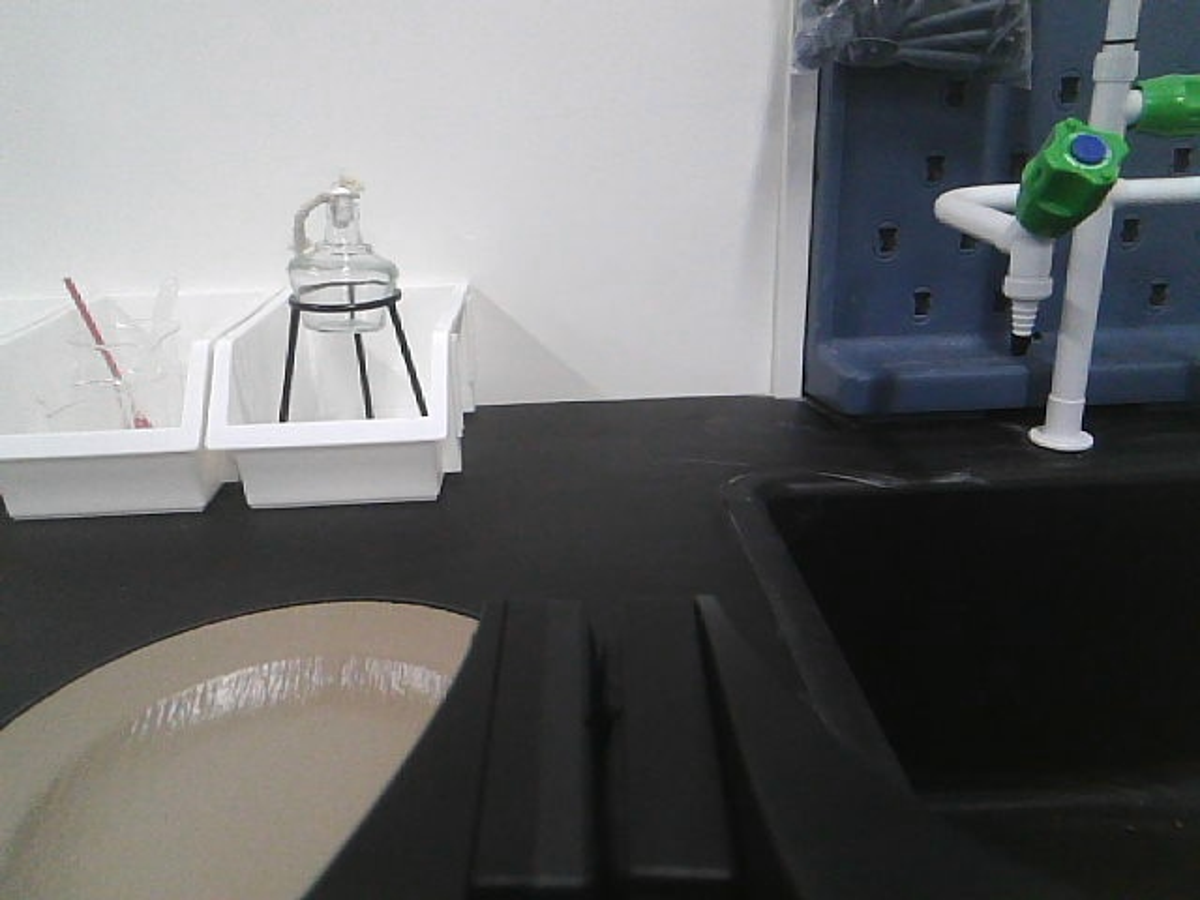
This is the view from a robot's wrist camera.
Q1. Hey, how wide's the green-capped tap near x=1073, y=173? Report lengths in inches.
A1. Just about 1.5 inches.

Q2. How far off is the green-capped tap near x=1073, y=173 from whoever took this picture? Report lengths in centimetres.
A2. Somewhere near 45.0 centimetres.

